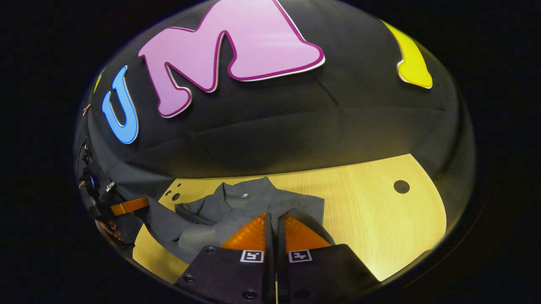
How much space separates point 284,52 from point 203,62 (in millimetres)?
143

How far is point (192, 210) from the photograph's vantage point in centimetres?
38.5

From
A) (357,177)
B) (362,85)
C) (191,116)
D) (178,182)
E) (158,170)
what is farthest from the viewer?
(178,182)

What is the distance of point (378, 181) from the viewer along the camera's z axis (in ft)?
1.023

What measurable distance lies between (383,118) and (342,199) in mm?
264

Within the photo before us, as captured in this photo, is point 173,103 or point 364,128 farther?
point 364,128

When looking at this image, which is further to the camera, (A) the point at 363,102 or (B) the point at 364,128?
(B) the point at 364,128

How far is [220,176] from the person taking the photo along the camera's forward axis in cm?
49.6

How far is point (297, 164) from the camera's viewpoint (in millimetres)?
405

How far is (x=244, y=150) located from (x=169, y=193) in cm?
54.8

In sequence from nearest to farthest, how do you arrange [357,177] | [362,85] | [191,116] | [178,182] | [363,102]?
[362,85] < [363,102] < [191,116] < [357,177] < [178,182]

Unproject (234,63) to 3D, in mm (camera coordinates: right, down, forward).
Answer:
(-62, -176, 175)

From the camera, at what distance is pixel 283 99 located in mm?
235

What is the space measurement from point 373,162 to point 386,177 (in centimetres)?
8.4

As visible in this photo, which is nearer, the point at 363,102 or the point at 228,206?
the point at 363,102

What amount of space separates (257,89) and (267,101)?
34 mm

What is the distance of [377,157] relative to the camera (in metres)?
0.360

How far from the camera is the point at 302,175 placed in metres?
0.437

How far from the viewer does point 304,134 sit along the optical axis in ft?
0.992

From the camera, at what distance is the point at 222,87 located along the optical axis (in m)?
0.212

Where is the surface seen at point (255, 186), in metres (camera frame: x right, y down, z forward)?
(-0.053, 0.118, 0.435)

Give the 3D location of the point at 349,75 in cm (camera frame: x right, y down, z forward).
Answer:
(14.4, -16.6, 17.8)

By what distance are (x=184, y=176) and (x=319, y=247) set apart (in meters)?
0.629
